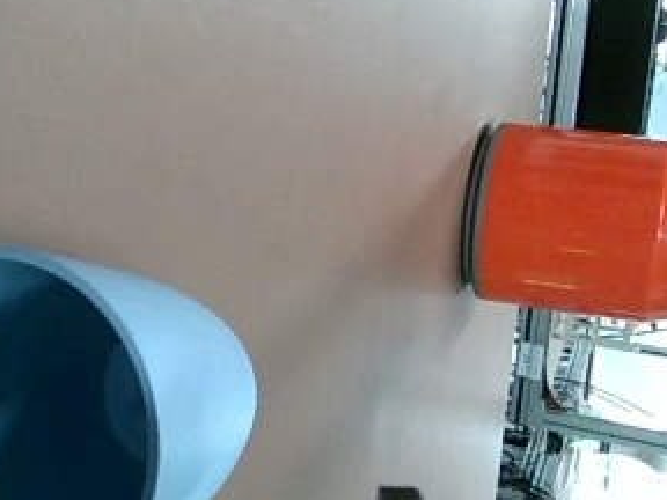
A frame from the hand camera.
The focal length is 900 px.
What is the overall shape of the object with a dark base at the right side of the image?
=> Roughly cylindrical
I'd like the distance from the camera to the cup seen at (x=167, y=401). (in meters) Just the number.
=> 0.173
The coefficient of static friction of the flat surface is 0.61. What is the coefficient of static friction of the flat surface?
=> 0.61
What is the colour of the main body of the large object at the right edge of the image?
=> Orange-red
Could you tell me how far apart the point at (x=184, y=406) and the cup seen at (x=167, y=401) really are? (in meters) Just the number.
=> 0.010
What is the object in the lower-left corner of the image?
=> It is a cup.
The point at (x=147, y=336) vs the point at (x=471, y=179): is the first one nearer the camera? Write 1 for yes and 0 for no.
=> 1
